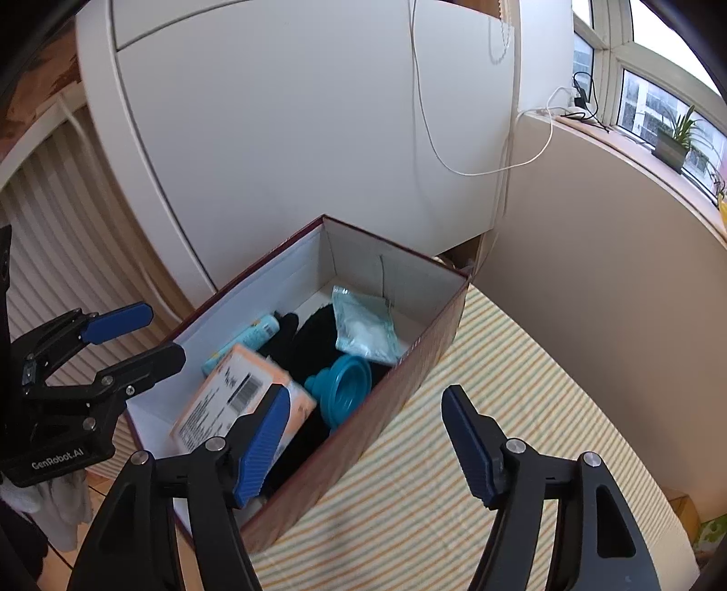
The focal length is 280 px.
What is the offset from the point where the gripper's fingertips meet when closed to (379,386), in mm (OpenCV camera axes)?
(8, 12, 53)

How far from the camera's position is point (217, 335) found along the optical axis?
29.9 cm

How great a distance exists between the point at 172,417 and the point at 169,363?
181 millimetres

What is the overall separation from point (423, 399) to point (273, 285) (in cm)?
22.5

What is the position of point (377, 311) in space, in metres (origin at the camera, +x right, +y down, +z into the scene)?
(0.015, -0.003, 0.325)

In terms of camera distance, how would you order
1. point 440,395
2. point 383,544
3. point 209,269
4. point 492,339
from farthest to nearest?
point 209,269, point 492,339, point 440,395, point 383,544

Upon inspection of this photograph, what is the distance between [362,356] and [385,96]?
1.185ft

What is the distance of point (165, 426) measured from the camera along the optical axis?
23.8cm

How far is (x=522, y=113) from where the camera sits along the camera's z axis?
0.399 metres

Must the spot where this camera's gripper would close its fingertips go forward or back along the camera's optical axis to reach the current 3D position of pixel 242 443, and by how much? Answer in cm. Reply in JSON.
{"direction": "back", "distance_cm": 5.5}

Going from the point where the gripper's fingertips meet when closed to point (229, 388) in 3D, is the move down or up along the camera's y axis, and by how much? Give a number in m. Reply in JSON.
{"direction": "down", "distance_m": 0.023}

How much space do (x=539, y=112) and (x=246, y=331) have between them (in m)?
0.704

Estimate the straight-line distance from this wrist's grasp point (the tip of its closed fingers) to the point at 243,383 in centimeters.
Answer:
11.9

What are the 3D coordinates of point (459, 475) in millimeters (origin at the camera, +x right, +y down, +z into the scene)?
(93, 159, 233)

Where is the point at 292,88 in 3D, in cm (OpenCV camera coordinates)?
(-8.9, -27.9, 25.7)

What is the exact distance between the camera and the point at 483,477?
6.5cm

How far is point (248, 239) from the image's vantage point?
37.9 centimetres

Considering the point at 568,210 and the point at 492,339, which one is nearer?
the point at 492,339

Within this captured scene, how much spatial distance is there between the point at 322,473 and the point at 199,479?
146 mm

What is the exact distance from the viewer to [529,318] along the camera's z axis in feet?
2.160

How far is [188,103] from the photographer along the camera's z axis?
0.668 feet

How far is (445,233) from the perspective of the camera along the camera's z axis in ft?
1.932

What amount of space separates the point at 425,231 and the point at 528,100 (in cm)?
40.1

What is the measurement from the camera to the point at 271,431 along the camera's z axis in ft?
0.299

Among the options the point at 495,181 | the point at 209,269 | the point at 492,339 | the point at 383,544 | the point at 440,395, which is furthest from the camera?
the point at 495,181

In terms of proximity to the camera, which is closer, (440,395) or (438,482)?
(438,482)

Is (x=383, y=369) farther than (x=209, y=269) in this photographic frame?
No
